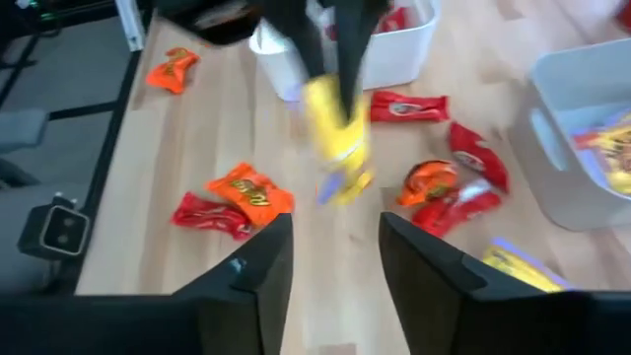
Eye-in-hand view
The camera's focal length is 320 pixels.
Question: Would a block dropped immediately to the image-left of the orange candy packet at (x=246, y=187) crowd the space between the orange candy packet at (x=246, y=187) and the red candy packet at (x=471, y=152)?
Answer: No

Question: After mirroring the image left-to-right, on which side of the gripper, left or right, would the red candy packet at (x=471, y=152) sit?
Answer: Left

